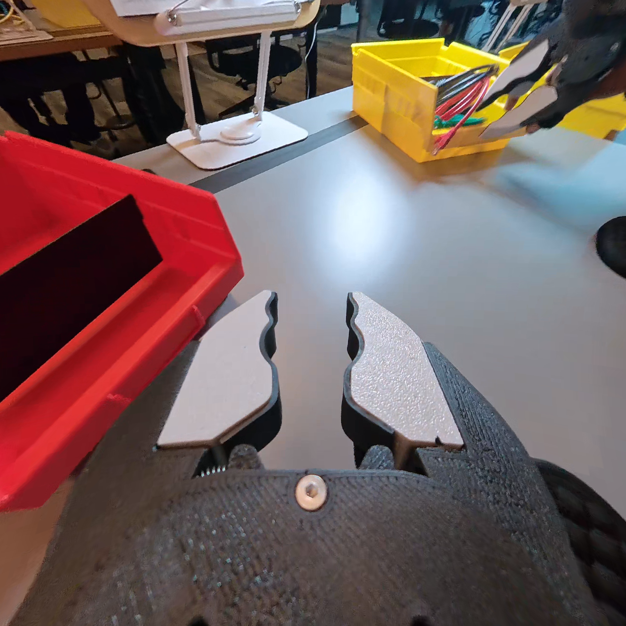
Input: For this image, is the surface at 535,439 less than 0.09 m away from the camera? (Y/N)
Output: N.
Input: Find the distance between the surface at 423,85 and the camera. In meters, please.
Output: Looks like 0.376 m.
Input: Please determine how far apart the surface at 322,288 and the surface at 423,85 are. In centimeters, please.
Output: Close to 34.7 cm.
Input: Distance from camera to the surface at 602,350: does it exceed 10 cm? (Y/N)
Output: Y.
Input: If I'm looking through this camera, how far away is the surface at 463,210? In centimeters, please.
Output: Close to 37.2 cm.
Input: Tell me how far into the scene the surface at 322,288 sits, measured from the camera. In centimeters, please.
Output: 28.3 cm or so.
